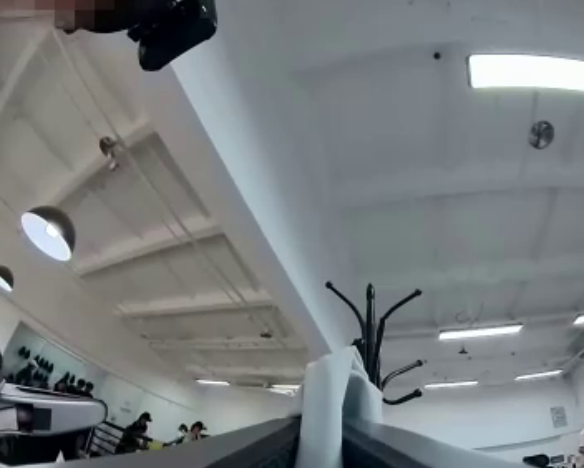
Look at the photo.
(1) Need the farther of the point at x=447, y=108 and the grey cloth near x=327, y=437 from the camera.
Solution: The point at x=447, y=108
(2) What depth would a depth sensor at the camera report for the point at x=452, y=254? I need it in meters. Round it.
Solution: 3.0 metres
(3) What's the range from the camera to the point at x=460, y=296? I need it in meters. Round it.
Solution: 3.4 metres
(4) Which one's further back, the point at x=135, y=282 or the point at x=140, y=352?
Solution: The point at x=140, y=352
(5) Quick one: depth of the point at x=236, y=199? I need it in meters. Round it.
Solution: 1.2 metres
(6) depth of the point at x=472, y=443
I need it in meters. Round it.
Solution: 3.4 metres
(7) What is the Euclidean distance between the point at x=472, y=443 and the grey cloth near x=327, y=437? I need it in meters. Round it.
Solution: 6.6 metres
